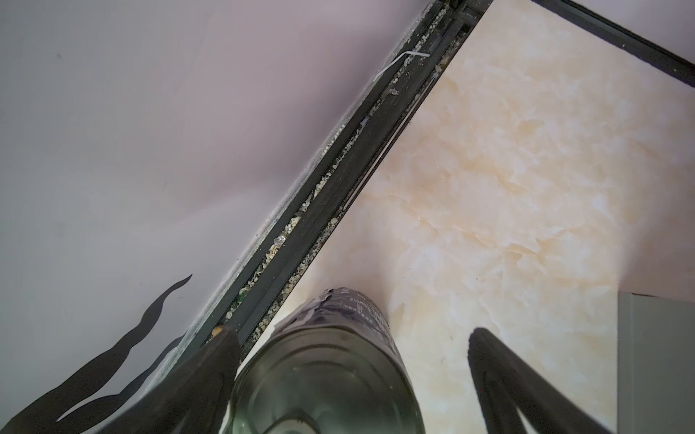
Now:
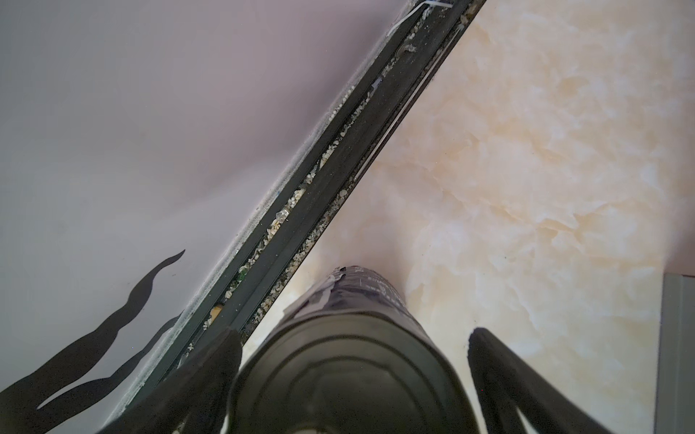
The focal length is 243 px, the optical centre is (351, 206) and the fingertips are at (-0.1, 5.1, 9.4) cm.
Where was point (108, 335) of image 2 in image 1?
[120, 354]
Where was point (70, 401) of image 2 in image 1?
[82, 417]
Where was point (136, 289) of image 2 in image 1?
[148, 311]
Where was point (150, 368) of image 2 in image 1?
[154, 386]
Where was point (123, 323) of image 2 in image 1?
[134, 343]
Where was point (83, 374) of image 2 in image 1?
[96, 390]
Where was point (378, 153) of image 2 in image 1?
[364, 185]
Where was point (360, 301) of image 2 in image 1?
[336, 318]
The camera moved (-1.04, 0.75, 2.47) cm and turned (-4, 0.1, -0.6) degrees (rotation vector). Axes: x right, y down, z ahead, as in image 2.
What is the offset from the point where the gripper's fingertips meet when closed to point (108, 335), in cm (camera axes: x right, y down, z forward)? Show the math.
In image 1: (120, 354)
Lens distortion: small
Without the rotation = (120, 354) rotated by (4, -0.1, 0.6) degrees = (127, 330)
Disparity in x = 127 − 108 = 19 px
Pixels from centre = 127 − 351 = -224 px
Depth = (focal length × move right − pixels from centre × move ahead) / disparity = (243 × (-1.04) − (-224) × 2.47) / 19 = (-252.72 − (-553.28)) / 19 = 300.56 / 19 = 15.8 cm
Right of the camera ≈ -15.9 cm
Down from the camera ≈ 7.9 cm
From the fingertips = (right, down, depth) − fingertips = (-15.9, 7.9, 15.8) − (-0.1, 5.1, 9.4) = (-15.8, 2.8, 6.4) cm
Between the fingers? no
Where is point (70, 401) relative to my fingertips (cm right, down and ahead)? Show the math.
In image 1: (82, 417)
Lens distortion: small
Without the rotation = (82, 417) rotated by (4, -0.1, 0.6) degrees = (94, 387)
Disparity in x = 94 − 70 = 24 px
Pixels from centre = 94 − 351 = -257 px
Depth = (focal length × move right − pixels from centre × move ahead) / disparity = (243 × (-1.04) − (-257) × 2.47) / 24 = (-252.72 − (-634.79)) / 24 = 382.07 / 24 = 15.9 cm
Right of the camera ≈ -18.4 cm
Down from the camera ≈ 12.0 cm
From the fingertips = (right, down, depth) − fingertips = (-18.4, 12.0, 15.9) − (-0.1, 5.1, 9.4) = (-18.3, 6.9, 6.5) cm
Between the fingers? no
